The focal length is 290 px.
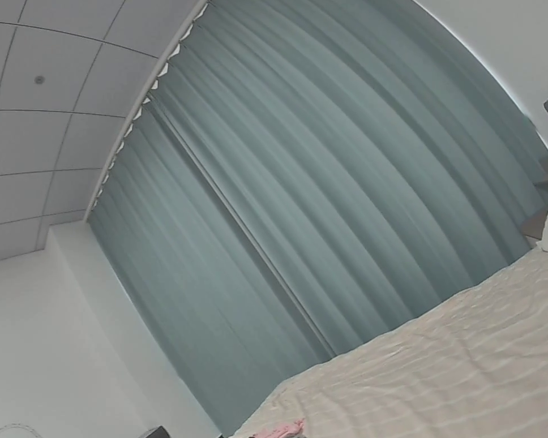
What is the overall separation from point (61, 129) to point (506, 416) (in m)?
2.898

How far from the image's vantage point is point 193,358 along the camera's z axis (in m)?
2.417

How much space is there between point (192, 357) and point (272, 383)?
0.861 metres

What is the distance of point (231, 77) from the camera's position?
1.981m

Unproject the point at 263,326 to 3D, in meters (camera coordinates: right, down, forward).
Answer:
(-0.073, 0.768, 2.020)

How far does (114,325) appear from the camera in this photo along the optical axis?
2456 millimetres

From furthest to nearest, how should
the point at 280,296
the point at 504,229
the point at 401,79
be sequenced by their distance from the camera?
the point at 280,296 → the point at 401,79 → the point at 504,229

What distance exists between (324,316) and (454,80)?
5.043 feet

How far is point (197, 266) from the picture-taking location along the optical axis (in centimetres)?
227.9

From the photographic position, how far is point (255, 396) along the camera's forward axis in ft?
6.942

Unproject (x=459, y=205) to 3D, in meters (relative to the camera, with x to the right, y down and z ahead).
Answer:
(0.950, -0.109, 1.398)

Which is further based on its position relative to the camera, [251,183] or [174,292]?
[174,292]

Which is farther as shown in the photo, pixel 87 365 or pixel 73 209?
pixel 73 209

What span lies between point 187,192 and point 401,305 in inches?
67.25

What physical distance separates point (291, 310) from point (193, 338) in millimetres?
1065

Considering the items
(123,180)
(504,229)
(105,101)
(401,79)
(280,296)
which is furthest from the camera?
(123,180)

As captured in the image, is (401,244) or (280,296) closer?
(401,244)

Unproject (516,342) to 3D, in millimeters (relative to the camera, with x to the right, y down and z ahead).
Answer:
(615, 264, 566)

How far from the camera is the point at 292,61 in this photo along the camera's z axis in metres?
1.770

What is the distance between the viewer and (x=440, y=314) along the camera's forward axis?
1.083 metres

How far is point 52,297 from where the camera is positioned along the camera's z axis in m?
2.530

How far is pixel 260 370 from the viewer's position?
6.793 feet

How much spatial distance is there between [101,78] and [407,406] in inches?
103.59
